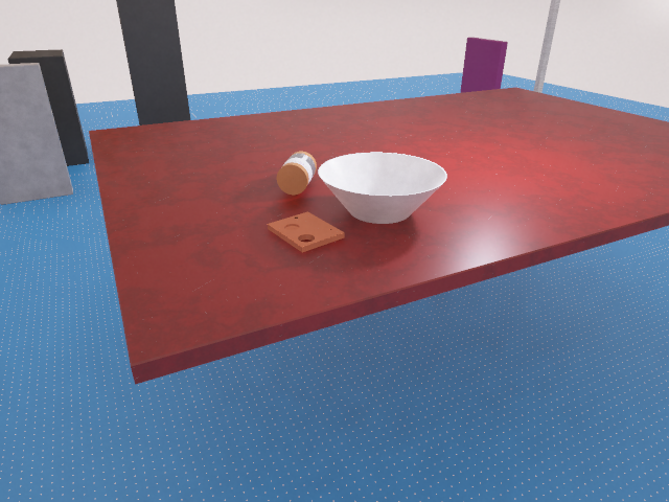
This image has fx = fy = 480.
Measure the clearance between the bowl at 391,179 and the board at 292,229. 4.6 centimeters
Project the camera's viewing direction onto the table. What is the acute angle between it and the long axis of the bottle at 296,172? 10 deg
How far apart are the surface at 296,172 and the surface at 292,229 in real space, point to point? 17.3 centimeters
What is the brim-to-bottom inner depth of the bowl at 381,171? 7.3 centimeters
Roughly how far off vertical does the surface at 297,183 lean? 0 deg
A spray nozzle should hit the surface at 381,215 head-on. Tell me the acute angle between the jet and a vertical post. 52 deg
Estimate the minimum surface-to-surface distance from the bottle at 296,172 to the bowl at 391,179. 5.3 centimeters
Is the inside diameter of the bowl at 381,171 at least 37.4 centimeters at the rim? no
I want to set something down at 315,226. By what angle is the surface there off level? 0 deg
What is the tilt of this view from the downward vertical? 61 deg
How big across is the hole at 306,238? 2.8 centimeters
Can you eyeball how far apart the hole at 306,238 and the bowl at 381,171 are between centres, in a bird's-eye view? 18.6 centimeters
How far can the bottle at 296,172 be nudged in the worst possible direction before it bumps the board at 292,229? 9.9 centimeters
